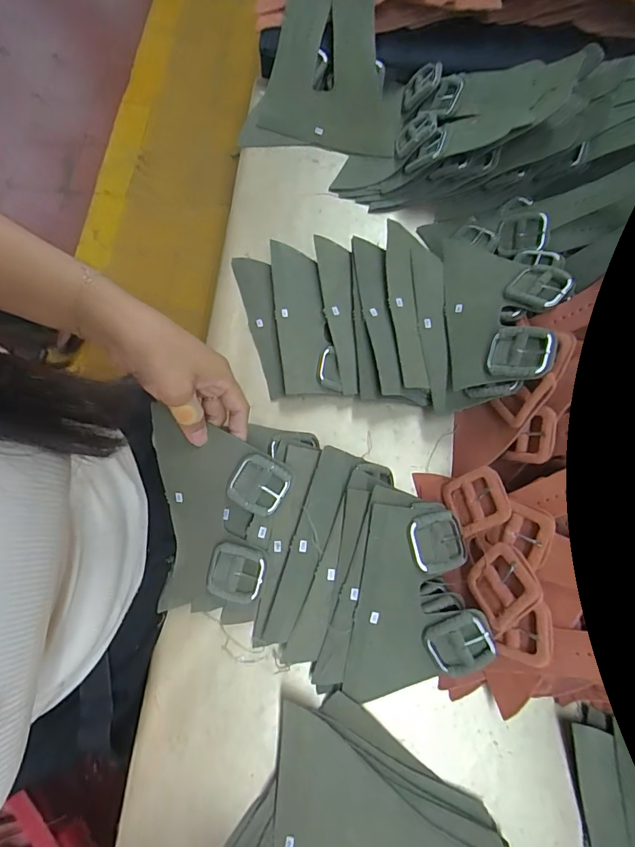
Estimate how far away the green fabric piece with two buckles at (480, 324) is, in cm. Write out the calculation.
Endpoints: (462, 240), (462, 391)
Real size ~ 13.3 cm
Size in pixels = 391 - 240 = 151 px
Focal length ~ 430 px
Depth = focal length * real size / size in pixels = 430 * 13.3 / 151 = 37.9 cm
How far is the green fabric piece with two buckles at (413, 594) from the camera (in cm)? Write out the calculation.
Endpoints: (382, 493), (382, 697)
Real size ~ 16.0 cm
Size in pixels = 697 - 493 = 204 px
Depth = focal length * real size / size in pixels = 430 * 16.0 / 204 = 33.7 cm
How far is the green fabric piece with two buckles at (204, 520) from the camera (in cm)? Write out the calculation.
Endpoints: (159, 404), (167, 611)
Real size ~ 17.3 cm
Size in pixels = sqrt((167 - 159)**2 + (611 - 404)**2) = 207 px
Depth = focal length * real size / size in pixels = 430 * 17.3 / 207 = 35.9 cm
